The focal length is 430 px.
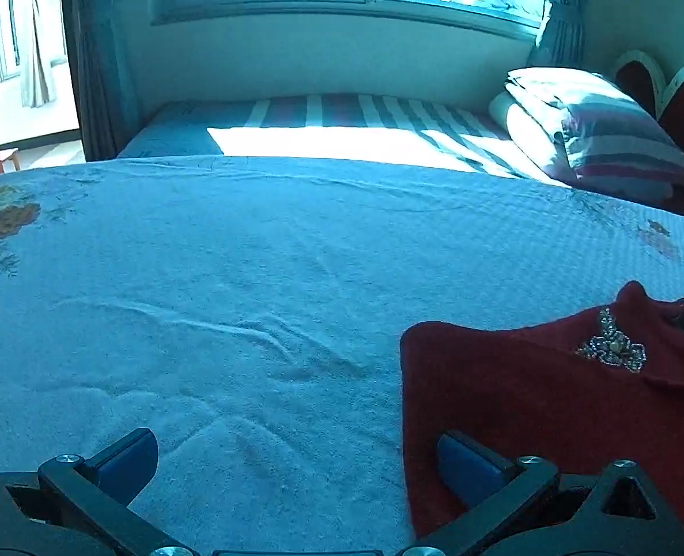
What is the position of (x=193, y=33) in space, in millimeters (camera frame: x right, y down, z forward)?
(-556, -1004, 1459)

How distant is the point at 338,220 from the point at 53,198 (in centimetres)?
25.7

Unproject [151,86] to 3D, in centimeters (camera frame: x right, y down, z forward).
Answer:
(-75.9, -82.4, 154.6)

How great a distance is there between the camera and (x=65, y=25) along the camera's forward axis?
127.1 cm

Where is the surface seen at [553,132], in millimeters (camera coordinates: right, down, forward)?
(646, -453, 1149)

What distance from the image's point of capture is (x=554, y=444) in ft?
0.486

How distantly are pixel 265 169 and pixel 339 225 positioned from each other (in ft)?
0.387

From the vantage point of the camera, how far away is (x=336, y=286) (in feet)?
0.785

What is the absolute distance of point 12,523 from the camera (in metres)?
0.050

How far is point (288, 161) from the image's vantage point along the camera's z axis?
1.287 ft

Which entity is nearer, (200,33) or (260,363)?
(260,363)

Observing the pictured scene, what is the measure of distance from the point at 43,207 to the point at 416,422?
0.345 m

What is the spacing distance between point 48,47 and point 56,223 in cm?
349.3

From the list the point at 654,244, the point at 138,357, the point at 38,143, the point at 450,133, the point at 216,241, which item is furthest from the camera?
the point at 38,143

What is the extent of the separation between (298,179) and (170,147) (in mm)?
959

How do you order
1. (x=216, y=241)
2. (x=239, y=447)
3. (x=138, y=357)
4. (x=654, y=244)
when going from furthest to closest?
(x=654, y=244) > (x=216, y=241) > (x=138, y=357) > (x=239, y=447)

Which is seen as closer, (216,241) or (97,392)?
(97,392)

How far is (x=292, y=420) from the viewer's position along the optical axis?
16.5 cm

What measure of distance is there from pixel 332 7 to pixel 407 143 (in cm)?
74.3

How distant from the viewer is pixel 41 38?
7.867 feet

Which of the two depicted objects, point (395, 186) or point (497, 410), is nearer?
point (497, 410)

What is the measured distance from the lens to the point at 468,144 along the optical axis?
1299mm

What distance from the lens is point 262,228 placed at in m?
0.283
